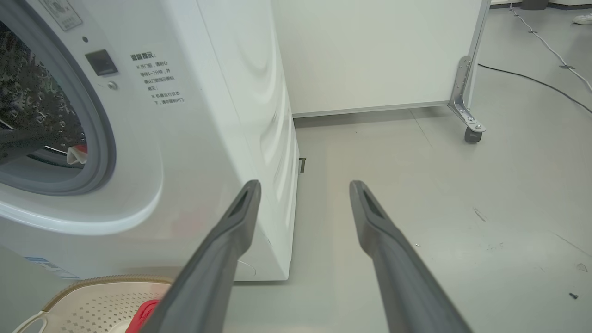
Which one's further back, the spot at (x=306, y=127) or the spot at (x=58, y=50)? the spot at (x=306, y=127)
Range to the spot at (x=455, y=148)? around 0.770 m
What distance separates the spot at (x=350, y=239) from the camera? around 0.589 m
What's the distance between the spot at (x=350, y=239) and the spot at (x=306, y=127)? around 0.590 m
